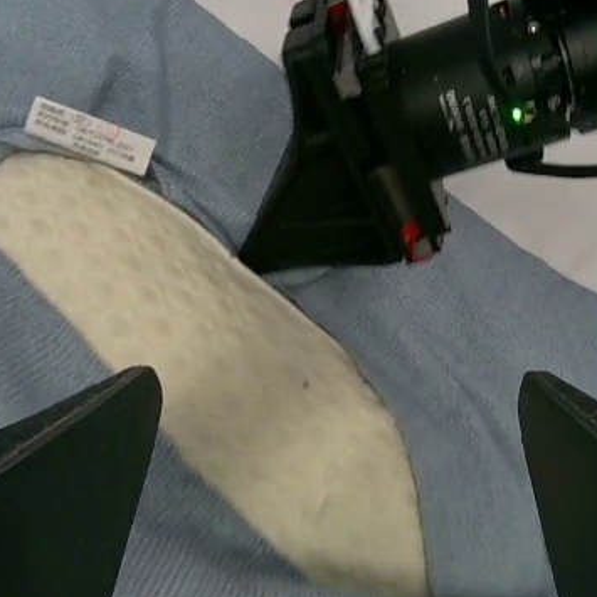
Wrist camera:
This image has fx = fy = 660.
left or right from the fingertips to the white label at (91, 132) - Left
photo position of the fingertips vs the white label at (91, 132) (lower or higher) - Lower
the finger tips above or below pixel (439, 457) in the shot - Above
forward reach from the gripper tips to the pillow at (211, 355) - 9 cm
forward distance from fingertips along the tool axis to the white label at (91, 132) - 17 cm
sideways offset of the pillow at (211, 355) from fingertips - Left 6 cm
